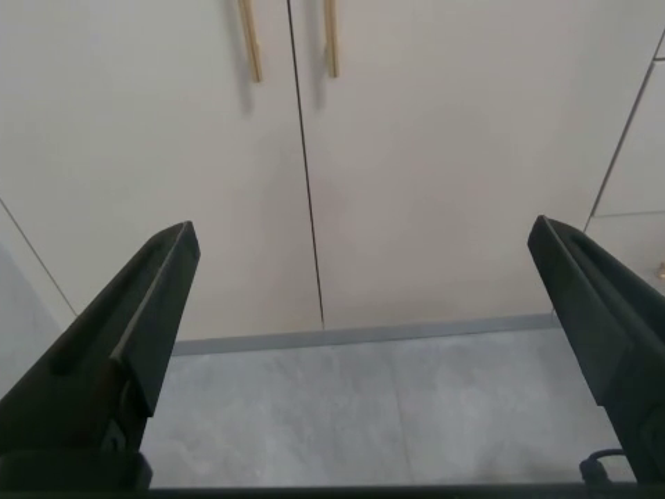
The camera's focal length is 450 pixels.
Let me know the depth of pixel (x=452, y=417).
1: 41.1cm
2: 77.6cm
3: 21.8cm
Answer:
2
What distance separates pixel (x=275, y=112) from pixel (x=371, y=72)?
1: 11.8cm
2: 5.7cm
Answer:
1
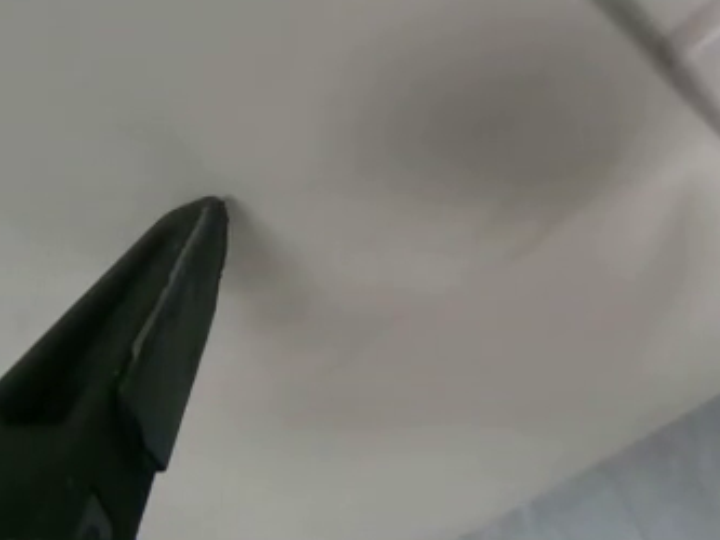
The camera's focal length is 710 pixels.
Let me know the depth of pixel (x=409, y=253).
1: 8.9cm
2: 34.2cm
3: 67.1cm
4: 17.5cm
Answer:
4
What distance separates pixel (x=424, y=35) from pixel (x=215, y=102)?
1: 8.5cm
2: 5.6cm
3: 2.5cm
4: 3.7cm
Answer:
4
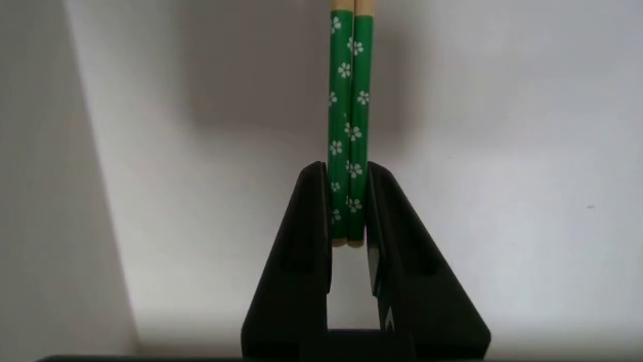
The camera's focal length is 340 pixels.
Let me know the depth of pixel (x=202, y=192).
1: 16.2cm
2: 9.3cm
3: 28.3cm
4: 49.2cm
Answer:
1
What distance separates pixel (x=202, y=192) from pixel (x=568, y=305)?
1: 11.0cm
2: 20.7cm
3: 5.9cm
Answer:
2
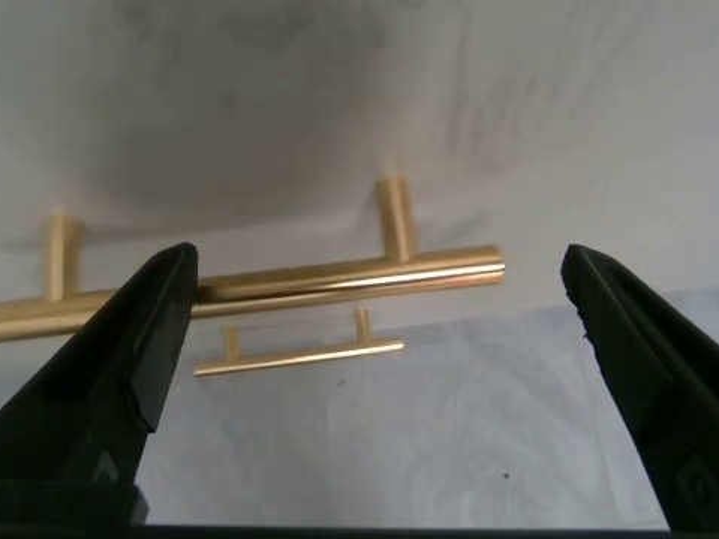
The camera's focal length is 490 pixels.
Let me know the depth of pixel (x=490, y=379).
1: 110.5cm
2: 55.8cm
Answer:
2
What distance separates pixel (x=634, y=511) from pixel (x=490, y=379)?
1: 40.0cm
2: 20.8cm
Answer:
2
